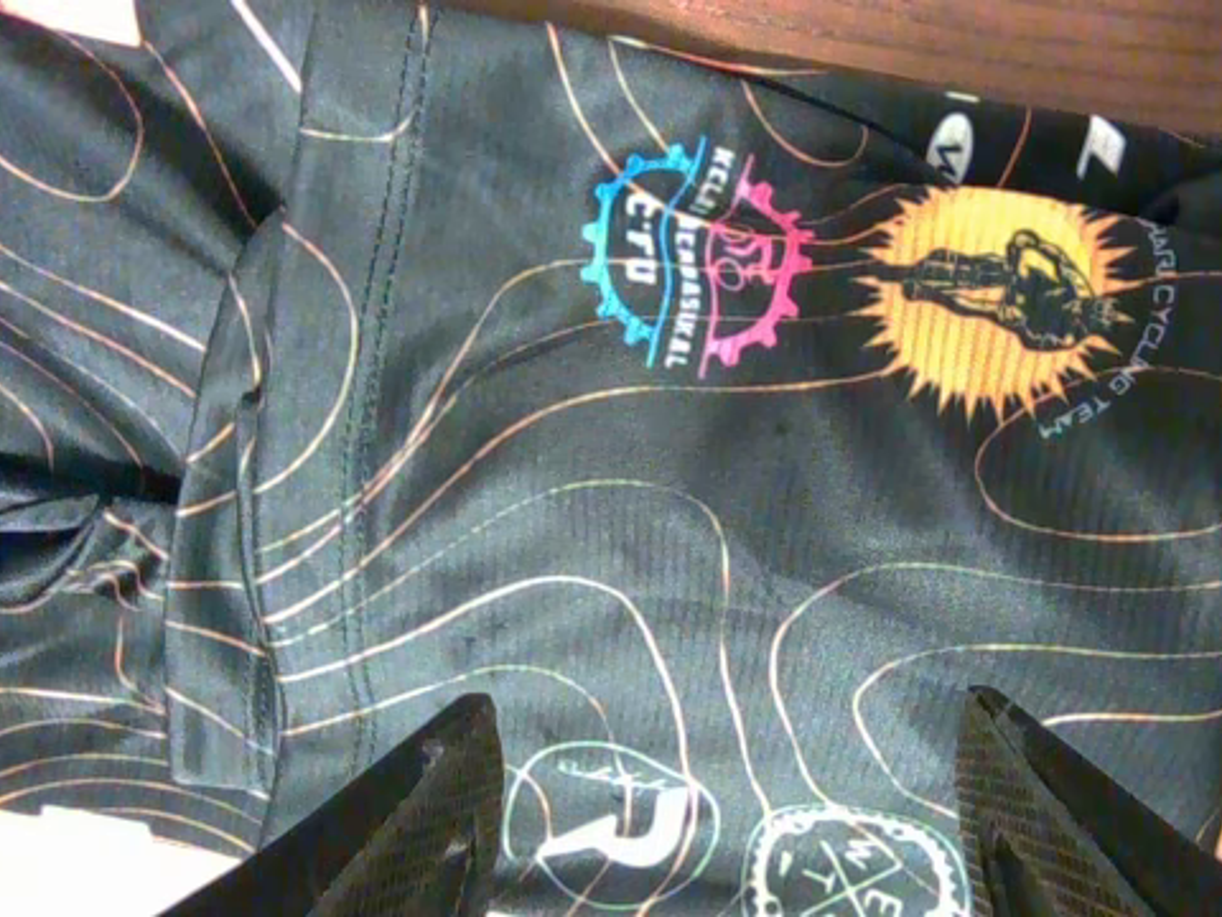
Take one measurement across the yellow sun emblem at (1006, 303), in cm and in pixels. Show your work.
True span: about 3.4 cm
Edges: (871, 303), (1113, 303)
Span in the image = 1113 - 871 = 242 px
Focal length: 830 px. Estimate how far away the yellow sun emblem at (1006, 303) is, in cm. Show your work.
Distance = focal length * true span / span in the image = 830 * 3.4 / 242 = 11.7 cm
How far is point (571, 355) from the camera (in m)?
0.14
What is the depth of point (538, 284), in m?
0.14
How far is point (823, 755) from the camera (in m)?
0.15
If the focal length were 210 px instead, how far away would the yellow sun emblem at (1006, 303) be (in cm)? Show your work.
Distance = focal length * true span / span in the image = 210 * 3.4 / 242 = 3.0 cm
